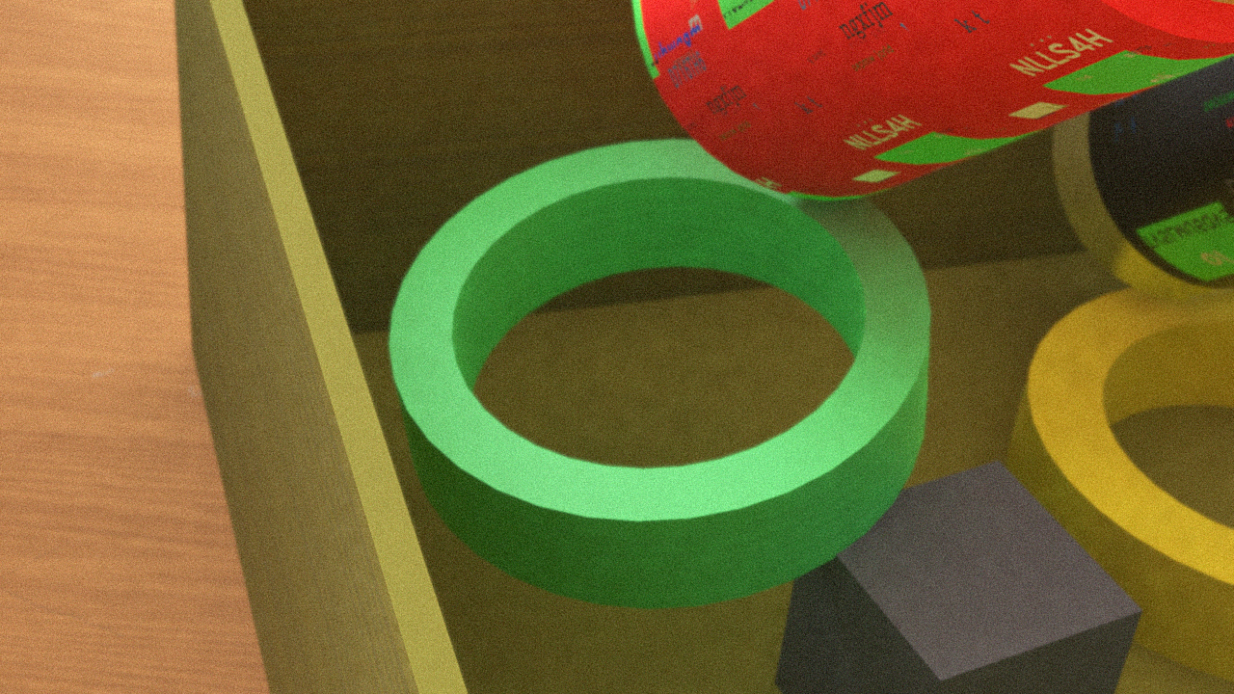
[request] Which is the more faraway one, the block at pixel (958,601) or the spot at (91,37)?
A: the block at pixel (958,601)
B: the spot at (91,37)
[reply] B
[request] Which is nearer to the camera, would you say: the spot at (587,51) or the spot at (868,136)?
A: the spot at (587,51)
B: the spot at (868,136)
[reply] B
[request] Checking: how far is the spot at (770,149) from my camera right now?
A: 0.078 m
B: 0.366 m
C: 0.036 m
D: 0.169 m
[reply] B
[request] how far is it the block at pixel (958,601) to the spot at (770,149)
A: 0.061 m
B: 0.043 m
C: 0.087 m
D: 0.122 m
[reply] C
[request] Measure how far the spot at (781,609) and the spot at (979,533) are from each other.
A: 0.247 m
B: 0.056 m
C: 0.151 m
D: 0.092 m
[reply] B
